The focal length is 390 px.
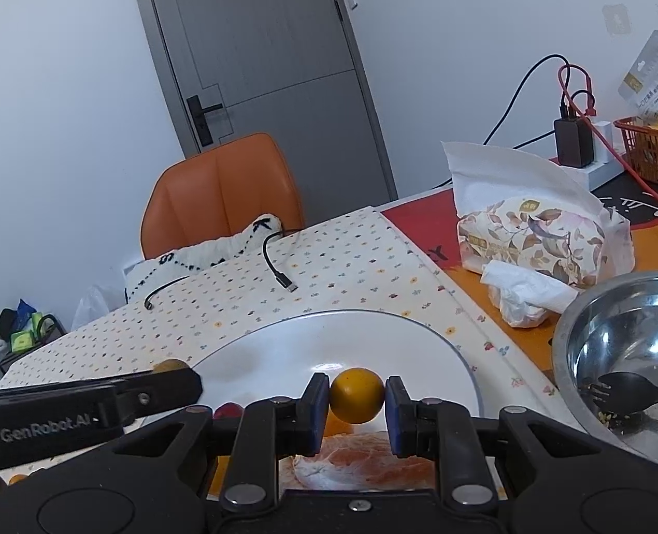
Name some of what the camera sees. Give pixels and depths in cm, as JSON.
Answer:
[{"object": "white plate", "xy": [401, 343], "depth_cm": 22.9}, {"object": "peeled citrus", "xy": [365, 459], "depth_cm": 14.4}]

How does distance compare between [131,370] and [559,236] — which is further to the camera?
[131,370]

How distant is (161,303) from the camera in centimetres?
50.9

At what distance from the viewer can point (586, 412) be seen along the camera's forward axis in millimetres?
123

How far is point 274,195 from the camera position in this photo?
2.896 feet

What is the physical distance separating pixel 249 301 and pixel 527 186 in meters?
0.302

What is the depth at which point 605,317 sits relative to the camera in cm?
17.3

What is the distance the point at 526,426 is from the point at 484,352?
16.7cm

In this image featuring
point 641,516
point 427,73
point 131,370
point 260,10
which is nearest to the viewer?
point 641,516

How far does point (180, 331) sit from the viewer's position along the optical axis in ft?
1.351

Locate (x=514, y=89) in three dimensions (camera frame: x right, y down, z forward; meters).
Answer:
(0.429, -0.432, 0.776)

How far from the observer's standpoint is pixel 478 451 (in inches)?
2.65

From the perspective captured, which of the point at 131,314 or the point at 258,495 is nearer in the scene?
the point at 258,495

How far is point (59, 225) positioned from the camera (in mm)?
1529

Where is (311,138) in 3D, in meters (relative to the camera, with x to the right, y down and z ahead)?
(-0.087, -0.583, 1.698)

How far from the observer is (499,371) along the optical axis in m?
0.213

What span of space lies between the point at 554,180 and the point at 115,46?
1826mm

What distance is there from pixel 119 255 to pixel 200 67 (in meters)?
0.936
